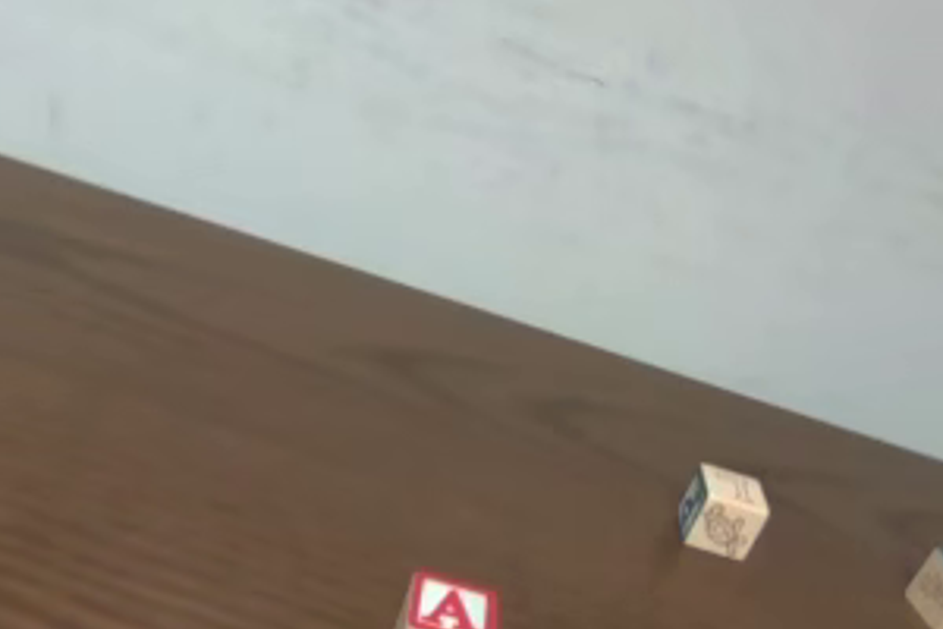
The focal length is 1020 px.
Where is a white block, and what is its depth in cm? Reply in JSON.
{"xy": [721, 514], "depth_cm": 45.8}
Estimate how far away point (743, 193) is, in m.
0.61
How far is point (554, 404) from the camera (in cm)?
54.8
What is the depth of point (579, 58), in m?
0.58
